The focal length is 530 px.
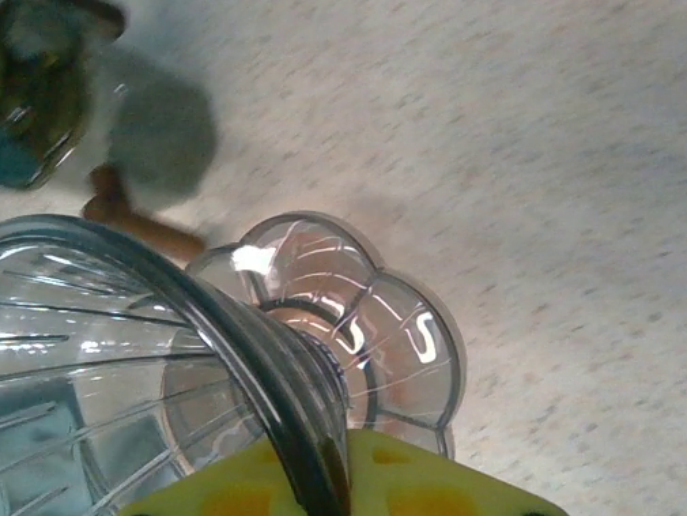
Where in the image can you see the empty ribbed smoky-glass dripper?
(97, 403)

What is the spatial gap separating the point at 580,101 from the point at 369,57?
11.2cm

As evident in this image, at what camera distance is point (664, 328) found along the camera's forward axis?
0.24 m

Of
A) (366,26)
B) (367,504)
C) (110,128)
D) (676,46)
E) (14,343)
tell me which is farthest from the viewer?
(110,128)

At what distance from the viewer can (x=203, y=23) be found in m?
0.34

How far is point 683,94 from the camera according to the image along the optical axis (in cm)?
24.1

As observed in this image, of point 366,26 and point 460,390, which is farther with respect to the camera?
point 366,26

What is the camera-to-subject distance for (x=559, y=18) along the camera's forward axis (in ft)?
0.86

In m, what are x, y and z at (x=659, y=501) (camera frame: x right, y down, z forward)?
(0.139, 0.107, 0.236)

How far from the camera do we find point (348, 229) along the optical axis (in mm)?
293

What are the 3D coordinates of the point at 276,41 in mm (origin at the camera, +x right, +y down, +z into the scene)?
(-40, -129, 316)

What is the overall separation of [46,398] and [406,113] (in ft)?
0.71

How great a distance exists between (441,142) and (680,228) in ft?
0.38

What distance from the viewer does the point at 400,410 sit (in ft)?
0.84

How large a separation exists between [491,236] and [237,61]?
0.19 metres

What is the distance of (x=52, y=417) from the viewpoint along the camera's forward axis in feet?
0.45

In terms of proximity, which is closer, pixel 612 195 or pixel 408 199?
pixel 612 195

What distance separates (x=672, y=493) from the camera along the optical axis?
0.768 ft
